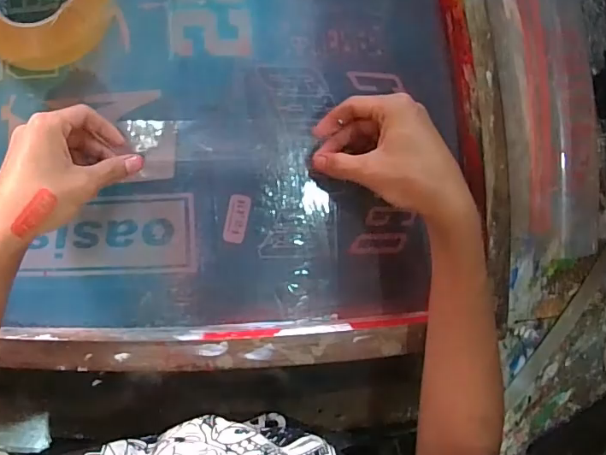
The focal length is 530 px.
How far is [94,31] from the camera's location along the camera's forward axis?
0.39 m

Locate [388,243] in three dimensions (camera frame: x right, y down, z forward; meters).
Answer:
(0.081, 0.015, 0.489)

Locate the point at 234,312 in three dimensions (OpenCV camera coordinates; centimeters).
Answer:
(-5.9, 7.5, 46.2)

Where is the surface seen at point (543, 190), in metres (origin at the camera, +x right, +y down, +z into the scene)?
(0.268, -0.034, 0.531)

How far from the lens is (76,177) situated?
35.5 centimetres

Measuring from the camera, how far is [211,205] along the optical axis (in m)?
0.45

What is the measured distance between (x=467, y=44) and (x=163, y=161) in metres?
0.31

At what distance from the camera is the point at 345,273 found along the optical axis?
0.48 metres

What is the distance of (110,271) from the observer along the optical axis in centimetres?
43.3

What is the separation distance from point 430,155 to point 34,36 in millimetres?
328

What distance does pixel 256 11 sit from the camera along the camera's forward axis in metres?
0.45

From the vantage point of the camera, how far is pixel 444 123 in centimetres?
50.3

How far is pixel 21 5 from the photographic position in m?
0.40

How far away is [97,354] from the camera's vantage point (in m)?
0.40
